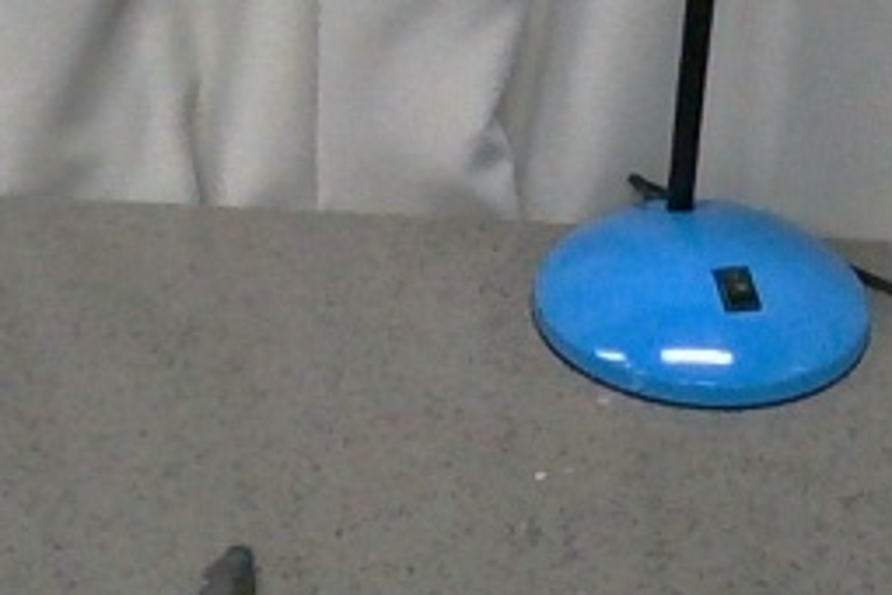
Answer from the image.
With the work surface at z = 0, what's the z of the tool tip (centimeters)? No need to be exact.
25 cm
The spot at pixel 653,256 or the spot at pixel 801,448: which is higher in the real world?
the spot at pixel 653,256
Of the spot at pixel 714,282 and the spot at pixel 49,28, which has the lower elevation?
the spot at pixel 714,282
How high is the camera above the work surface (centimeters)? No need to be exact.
32 cm
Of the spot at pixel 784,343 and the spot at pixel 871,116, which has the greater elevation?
the spot at pixel 871,116
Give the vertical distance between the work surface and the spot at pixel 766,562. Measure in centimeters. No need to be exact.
0 cm
